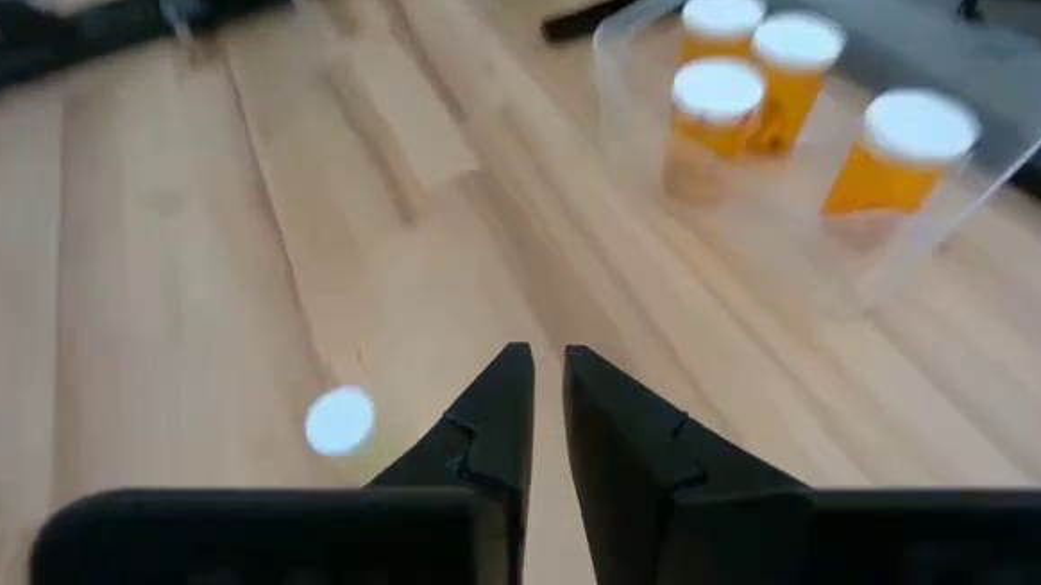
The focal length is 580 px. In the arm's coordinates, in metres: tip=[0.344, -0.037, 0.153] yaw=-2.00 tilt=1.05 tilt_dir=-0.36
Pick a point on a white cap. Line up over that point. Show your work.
White cap: pixel (719, 84)
Going straight down, the gripper lands at: (575, 565)
Offset right in the image ~ 0.096 m
Offset up in the image ~ 0.212 m
Image right, in the arm's axes = (cos(yaw), sin(yaw)) = (cos(-2.00), sin(-2.00)) = (-0.416, -0.909)
Image up, in the arm's axes = (-sin(yaw), cos(yaw)) = (0.909, -0.416)
Move = offset right * image right + offset up * image up = 0.096 * (-0.416, -0.909) + 0.212 * (0.909, -0.416) = (0.153, -0.175) m
Goal = tip + move = (0.344, -0.037) + (0.153, -0.175) = (0.497, -0.212) m
Distance to move = sqrt(0.153**2 + (-0.175)**2) = 0.232 m
Lined up before moving (within 0.02 m)? 0.232 >= 0.02, so no
